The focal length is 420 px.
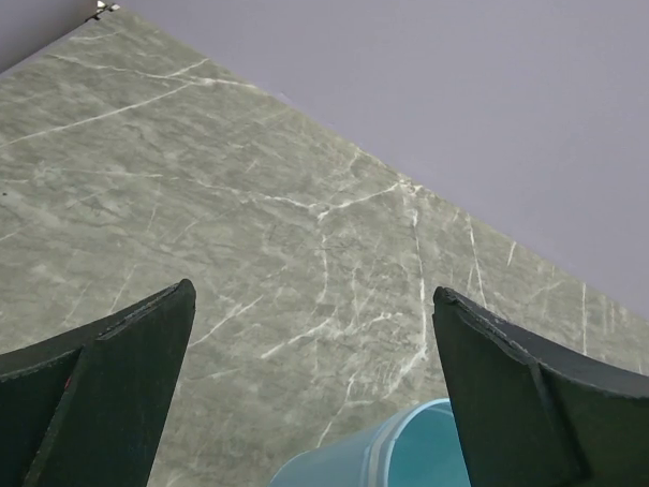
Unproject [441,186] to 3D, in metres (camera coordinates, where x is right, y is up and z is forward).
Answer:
(0.169, 0.083, 0.605)

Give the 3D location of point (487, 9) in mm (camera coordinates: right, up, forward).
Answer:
(172, 248, 438)

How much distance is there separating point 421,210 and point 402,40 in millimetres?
213

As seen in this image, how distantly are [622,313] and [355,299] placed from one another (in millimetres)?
524

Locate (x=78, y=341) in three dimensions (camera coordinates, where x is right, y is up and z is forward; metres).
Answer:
(-0.054, -0.022, 0.092)

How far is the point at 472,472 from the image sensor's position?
10.8 cm

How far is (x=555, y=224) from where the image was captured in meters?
0.61

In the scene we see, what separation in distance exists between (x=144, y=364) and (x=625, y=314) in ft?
2.60

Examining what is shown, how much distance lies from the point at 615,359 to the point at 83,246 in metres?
0.68

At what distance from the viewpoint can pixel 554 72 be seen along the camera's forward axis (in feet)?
1.53

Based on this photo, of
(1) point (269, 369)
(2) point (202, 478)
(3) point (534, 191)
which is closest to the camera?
(2) point (202, 478)

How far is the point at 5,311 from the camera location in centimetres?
28.2

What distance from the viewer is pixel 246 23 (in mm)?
502

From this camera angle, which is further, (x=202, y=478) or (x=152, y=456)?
(x=202, y=478)

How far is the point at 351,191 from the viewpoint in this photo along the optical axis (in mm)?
522

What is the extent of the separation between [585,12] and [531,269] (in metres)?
0.34

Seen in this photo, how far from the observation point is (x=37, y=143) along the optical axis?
359mm

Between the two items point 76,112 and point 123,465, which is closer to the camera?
point 123,465

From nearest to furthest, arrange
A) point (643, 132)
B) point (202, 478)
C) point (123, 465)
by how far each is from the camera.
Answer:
1. point (123, 465)
2. point (202, 478)
3. point (643, 132)

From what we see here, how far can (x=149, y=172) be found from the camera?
15.67 inches

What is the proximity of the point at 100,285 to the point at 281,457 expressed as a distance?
7.45 inches

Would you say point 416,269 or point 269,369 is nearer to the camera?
point 269,369

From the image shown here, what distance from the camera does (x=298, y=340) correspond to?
1.227ft
